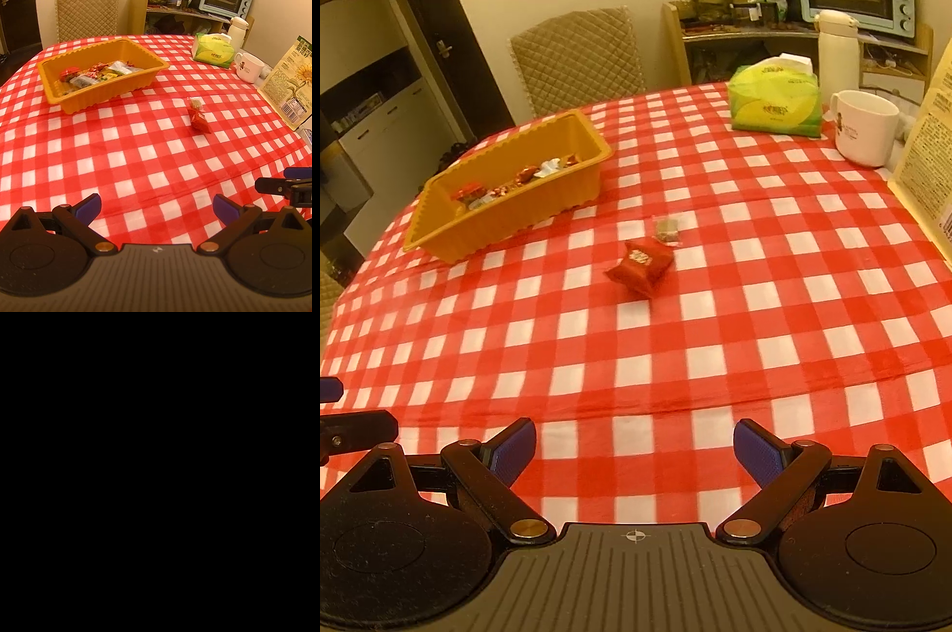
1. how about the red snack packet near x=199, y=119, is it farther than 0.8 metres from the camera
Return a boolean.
false
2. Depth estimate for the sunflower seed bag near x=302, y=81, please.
about 0.357 metres
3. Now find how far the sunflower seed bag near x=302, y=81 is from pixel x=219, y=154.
about 0.374 metres
